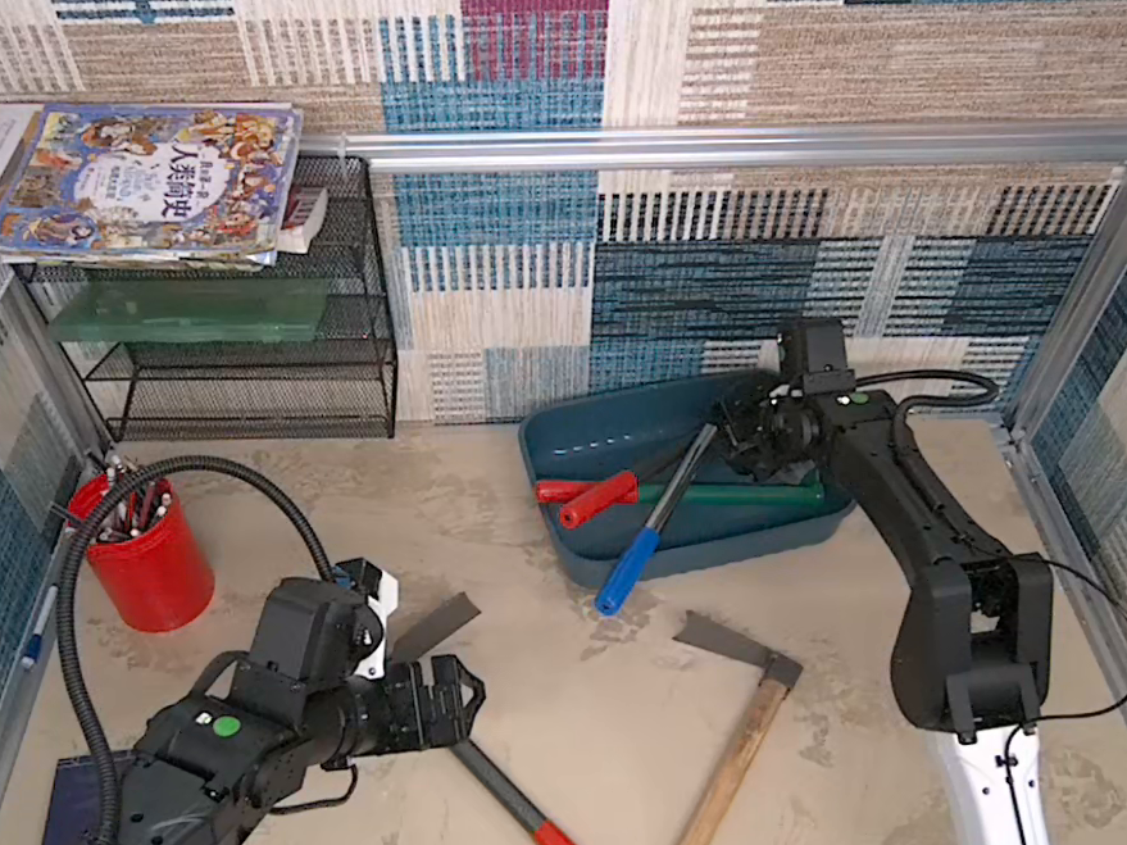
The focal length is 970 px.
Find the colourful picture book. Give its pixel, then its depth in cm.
(192, 187), 81.2 cm
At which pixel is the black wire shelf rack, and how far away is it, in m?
(339, 386), 1.223 m
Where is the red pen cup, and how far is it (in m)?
(146, 554), 0.947 m
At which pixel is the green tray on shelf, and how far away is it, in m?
(162, 309), 1.018 m
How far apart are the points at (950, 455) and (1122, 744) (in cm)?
39.1
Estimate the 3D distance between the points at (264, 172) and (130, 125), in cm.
14.4
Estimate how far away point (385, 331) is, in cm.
114.0
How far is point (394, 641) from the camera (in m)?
0.96
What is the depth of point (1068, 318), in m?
1.12
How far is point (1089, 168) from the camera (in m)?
1.01
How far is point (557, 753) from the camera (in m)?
0.95
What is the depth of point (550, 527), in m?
1.04
